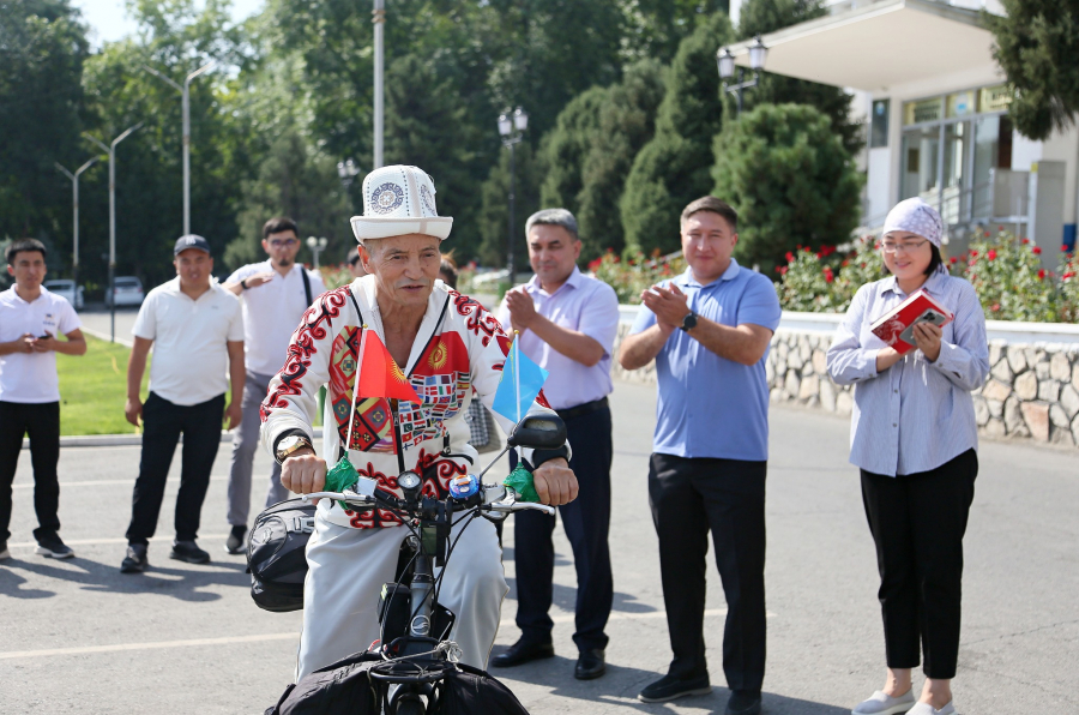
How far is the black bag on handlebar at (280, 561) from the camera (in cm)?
345.5
